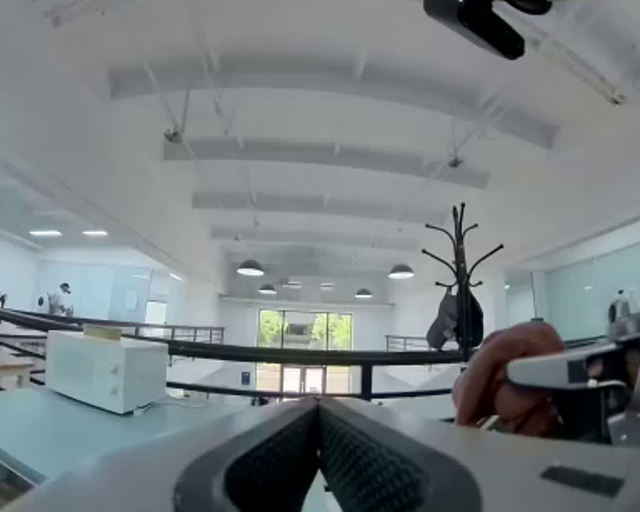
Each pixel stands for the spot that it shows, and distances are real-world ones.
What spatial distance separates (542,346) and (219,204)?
17.825ft

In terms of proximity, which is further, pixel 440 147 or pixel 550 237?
pixel 550 237

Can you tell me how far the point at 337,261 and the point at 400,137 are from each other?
364.8 cm

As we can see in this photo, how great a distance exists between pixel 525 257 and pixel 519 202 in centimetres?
127.3

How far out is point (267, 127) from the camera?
340.5 cm

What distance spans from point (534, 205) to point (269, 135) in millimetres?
5287

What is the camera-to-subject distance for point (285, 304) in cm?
618.0

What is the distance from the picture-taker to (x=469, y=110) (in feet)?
9.078

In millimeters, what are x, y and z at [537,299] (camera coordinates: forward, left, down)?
(4525, -4823, 887)

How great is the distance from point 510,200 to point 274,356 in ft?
17.958

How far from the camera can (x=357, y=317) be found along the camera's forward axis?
6.169 m

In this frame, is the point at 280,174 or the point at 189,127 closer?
the point at 189,127

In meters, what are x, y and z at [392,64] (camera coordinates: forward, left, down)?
(2.390, -0.793, -2.129)

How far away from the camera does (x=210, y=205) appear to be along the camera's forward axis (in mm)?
4977

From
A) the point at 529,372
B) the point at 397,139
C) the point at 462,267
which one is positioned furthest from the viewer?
the point at 397,139

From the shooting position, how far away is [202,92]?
2707 mm

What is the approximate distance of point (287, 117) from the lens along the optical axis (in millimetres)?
3235

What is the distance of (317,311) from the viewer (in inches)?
241.27

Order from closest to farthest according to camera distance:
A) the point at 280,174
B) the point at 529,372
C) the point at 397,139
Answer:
the point at 529,372
the point at 397,139
the point at 280,174

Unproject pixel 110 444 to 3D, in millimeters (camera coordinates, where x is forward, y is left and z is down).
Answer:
(460, 577, 507)

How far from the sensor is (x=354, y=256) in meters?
6.443

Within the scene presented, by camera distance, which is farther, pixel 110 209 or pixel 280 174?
pixel 280 174

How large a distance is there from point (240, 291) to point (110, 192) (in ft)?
13.292
